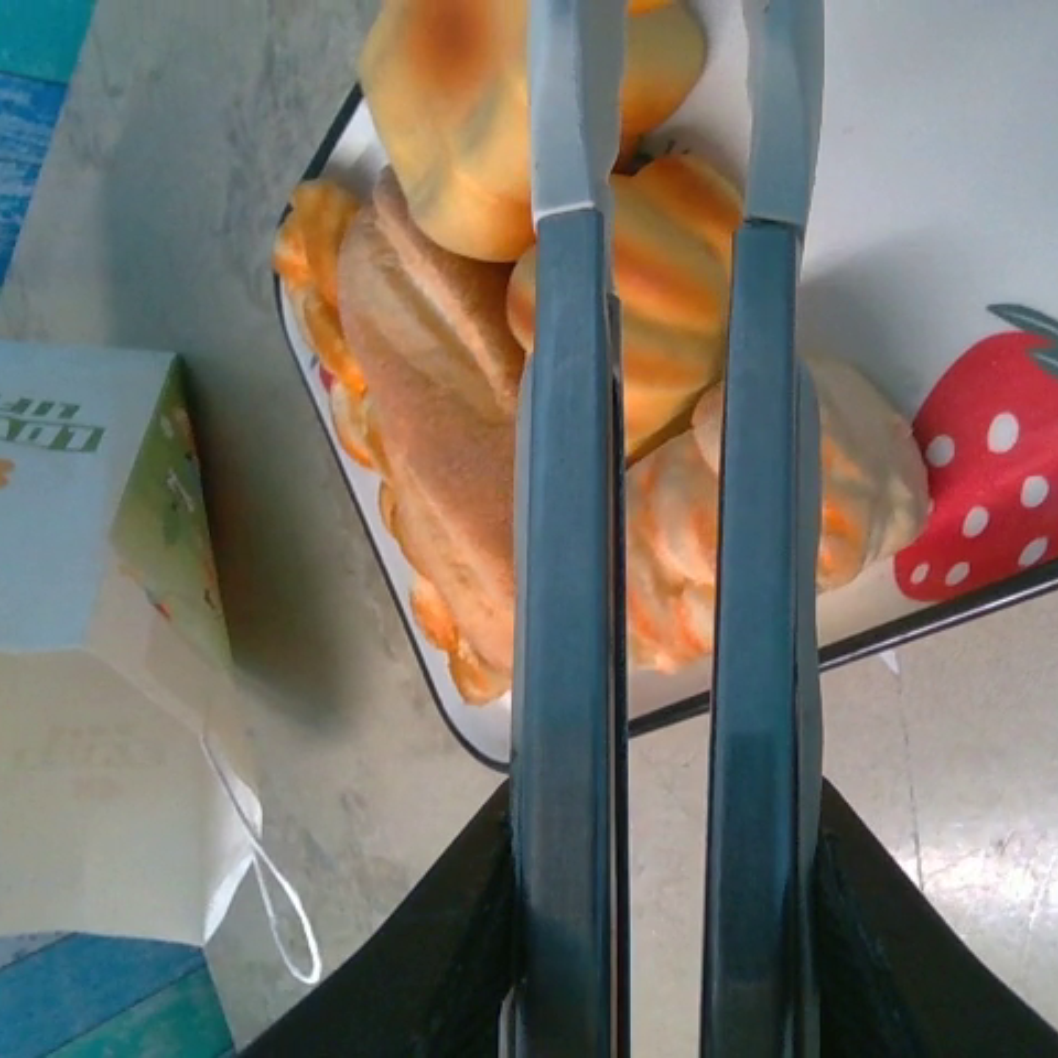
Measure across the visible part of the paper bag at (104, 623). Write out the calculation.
Actual span ≈ 30.4 cm
Edge pixels: (104, 351), (104, 933)
Apparent span = 933 - 351 = 582 px
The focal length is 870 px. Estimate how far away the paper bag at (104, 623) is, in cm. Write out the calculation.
Distance = focal length · actual span / apparent span = 870 · 30.4 / 582 = 45.4 cm
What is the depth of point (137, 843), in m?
0.424
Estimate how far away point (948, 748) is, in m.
0.241
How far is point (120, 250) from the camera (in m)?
0.556
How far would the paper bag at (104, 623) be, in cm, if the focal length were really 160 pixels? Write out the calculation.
Distance = focal length · actual span / apparent span = 160 · 30.4 / 582 = 8.4 cm
